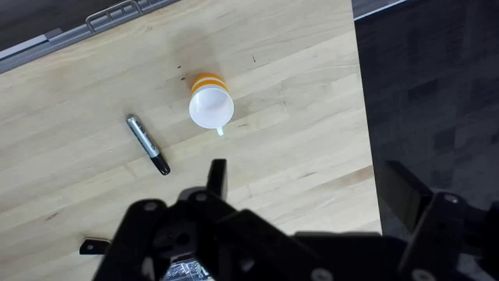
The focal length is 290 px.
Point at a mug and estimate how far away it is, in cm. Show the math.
Position in the image: (212, 104)
Edges: (192, 93), (233, 112)
Size in pixels = sqrt((233 - 192)^2 + (112 - 93)^2) = 45 px
Actual size: about 7.4 cm
Distance from the camera = focal length * actual size / size in pixels = 290 * 7.4 / 45 = 47.7 cm
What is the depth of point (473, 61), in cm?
162.5
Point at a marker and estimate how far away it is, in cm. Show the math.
Position in the image: (135, 126)
Edges: (129, 115), (167, 174)
Size in pixels = sqrt((167 - 129)^2 + (174 - 115)^2) = 70 px
Actual size: about 13.9 cm
Distance from the camera = focal length * actual size / size in pixels = 290 * 13.9 / 70 = 57.6 cm
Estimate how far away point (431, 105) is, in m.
1.729
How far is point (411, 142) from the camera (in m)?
1.852
